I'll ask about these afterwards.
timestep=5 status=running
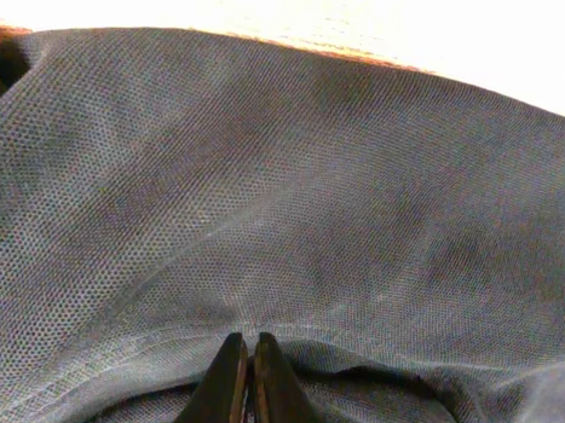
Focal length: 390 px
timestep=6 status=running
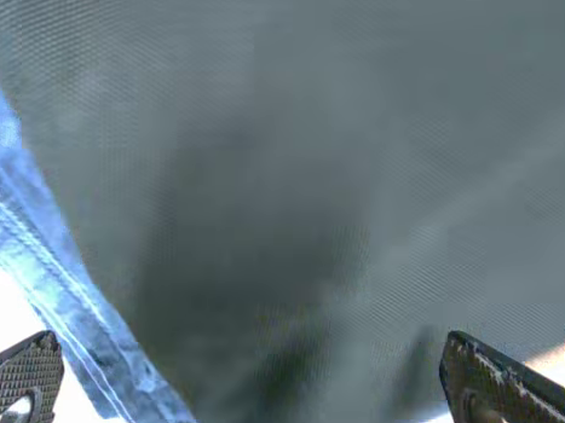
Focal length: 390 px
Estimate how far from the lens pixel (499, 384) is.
Around 77 millimetres
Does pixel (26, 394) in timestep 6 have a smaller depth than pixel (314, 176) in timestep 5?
Yes
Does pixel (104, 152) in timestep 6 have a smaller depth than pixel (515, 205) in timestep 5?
Yes
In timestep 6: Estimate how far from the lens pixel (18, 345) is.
Around 78 millimetres
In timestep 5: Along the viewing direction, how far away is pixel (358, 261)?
Around 117 millimetres
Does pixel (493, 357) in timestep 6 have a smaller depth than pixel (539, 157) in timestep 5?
Yes
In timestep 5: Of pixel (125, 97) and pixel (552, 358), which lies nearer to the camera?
Pixel (125, 97)
